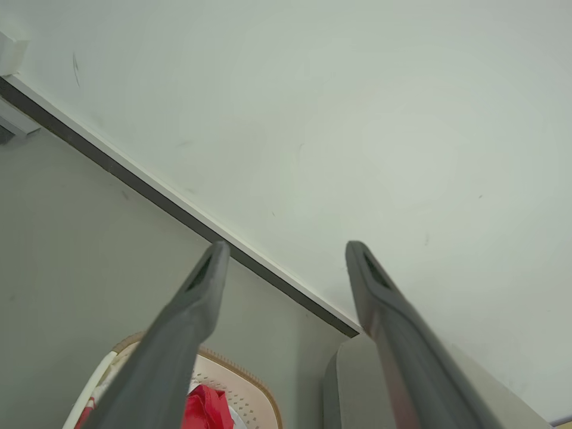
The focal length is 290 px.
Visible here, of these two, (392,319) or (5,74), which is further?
(5,74)

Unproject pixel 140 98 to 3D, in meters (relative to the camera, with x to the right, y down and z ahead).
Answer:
(-0.319, -0.257, 0.638)

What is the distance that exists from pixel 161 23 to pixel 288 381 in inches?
33.04

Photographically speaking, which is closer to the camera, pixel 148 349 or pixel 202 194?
pixel 148 349

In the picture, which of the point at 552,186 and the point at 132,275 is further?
the point at 552,186

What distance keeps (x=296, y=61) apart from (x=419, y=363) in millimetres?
627

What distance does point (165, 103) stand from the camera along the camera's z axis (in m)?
0.643

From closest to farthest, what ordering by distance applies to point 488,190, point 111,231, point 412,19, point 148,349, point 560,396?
point 148,349 → point 412,19 → point 111,231 → point 488,190 → point 560,396

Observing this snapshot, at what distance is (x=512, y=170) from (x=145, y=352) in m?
0.844

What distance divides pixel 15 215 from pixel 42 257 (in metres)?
0.096

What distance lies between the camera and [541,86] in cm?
58.6

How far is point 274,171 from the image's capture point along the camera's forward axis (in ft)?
2.339

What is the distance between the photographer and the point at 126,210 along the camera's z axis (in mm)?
694

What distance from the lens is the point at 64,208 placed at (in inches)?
22.91

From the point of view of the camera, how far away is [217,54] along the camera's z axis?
58.9cm

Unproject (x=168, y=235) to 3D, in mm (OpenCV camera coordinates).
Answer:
(-300, 54, 736)

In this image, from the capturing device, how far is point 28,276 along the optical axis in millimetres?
461

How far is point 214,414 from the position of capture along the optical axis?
40.8 cm

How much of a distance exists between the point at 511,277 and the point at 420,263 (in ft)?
0.919

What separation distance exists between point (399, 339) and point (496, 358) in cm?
133.0

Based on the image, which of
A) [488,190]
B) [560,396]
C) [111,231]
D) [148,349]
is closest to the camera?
[148,349]

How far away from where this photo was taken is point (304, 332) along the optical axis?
0.867m

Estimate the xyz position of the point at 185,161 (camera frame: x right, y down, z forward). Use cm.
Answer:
(-24.4, -13.0, 70.9)
